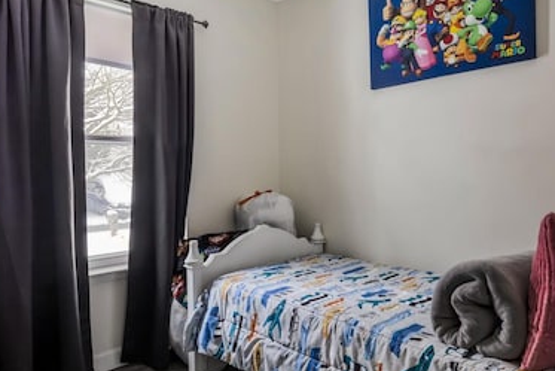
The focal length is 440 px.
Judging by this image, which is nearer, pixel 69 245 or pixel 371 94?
pixel 69 245

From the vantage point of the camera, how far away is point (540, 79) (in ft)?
6.62

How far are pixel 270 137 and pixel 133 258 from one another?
1302 millimetres

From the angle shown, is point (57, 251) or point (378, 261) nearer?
point (57, 251)

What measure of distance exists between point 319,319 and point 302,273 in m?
0.61

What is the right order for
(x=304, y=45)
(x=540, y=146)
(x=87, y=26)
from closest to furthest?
(x=540, y=146) < (x=87, y=26) < (x=304, y=45)

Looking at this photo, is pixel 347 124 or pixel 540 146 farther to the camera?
pixel 347 124

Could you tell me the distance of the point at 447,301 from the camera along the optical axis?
1.45 m

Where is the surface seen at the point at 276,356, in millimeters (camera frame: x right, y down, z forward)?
(-3, 730, 1882)

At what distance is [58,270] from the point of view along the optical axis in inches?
85.6

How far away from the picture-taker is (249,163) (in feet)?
10.2

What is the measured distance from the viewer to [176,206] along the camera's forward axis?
2627 mm

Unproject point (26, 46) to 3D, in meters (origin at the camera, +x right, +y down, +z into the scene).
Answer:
(-1.16, -0.64, 2.06)

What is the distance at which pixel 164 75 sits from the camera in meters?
2.54

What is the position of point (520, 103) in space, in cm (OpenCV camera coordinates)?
(117, -39, 209)

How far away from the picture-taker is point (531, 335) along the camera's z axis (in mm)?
1258

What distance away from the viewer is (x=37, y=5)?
211 centimetres

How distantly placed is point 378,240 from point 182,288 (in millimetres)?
1206

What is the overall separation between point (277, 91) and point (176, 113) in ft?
3.08

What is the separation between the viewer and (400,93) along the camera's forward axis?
2.55 m

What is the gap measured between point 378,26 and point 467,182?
1057 mm

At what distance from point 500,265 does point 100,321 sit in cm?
207

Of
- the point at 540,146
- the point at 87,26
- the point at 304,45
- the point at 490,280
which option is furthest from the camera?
the point at 304,45
